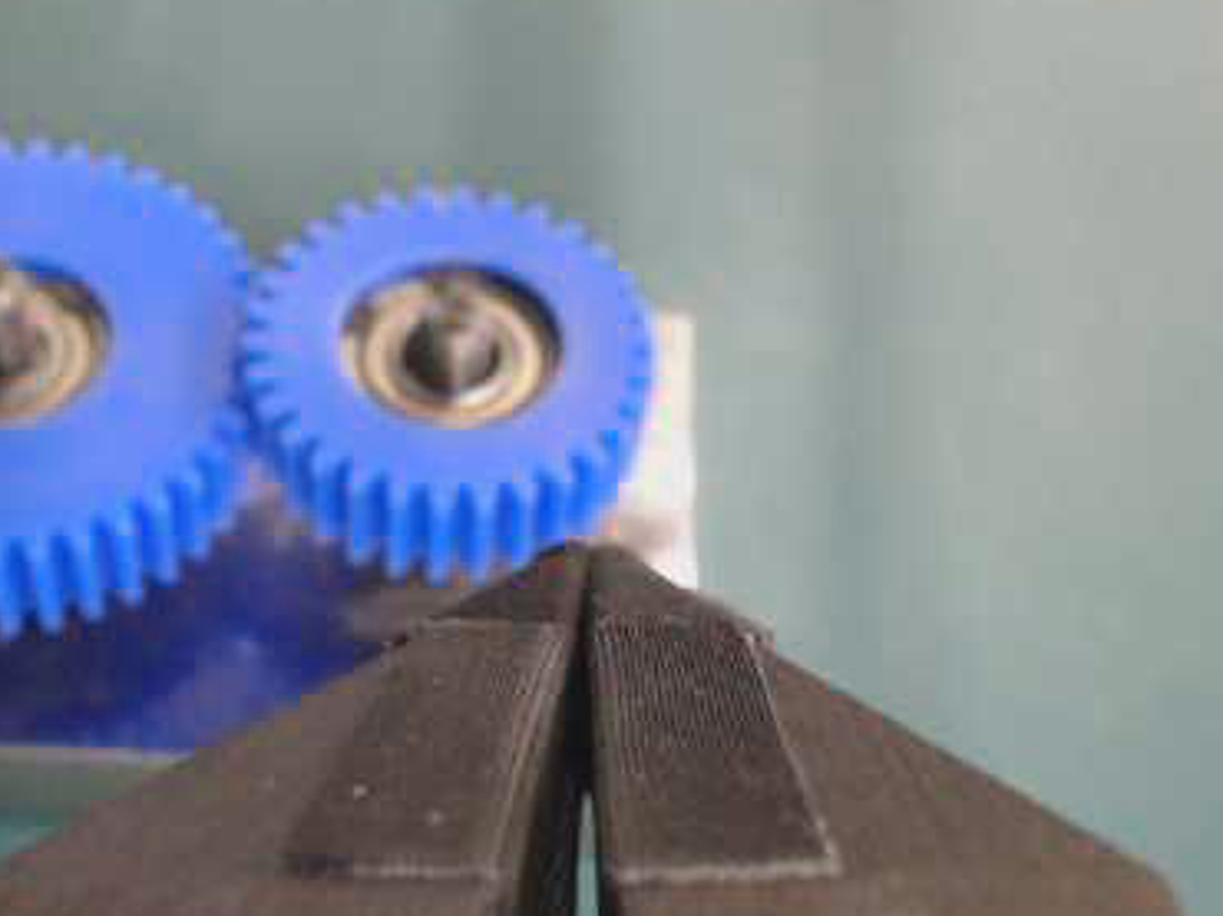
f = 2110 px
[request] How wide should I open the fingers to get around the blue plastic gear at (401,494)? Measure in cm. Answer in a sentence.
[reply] The blue plastic gear at (401,494) is roughly 6.0cm across.
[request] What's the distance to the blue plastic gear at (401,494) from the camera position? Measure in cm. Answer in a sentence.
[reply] From the viewpoint of this photo, the blue plastic gear at (401,494) is 29.8cm away.
